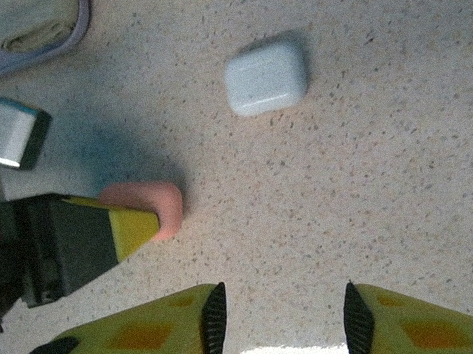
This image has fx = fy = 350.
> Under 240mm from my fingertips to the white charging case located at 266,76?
Yes
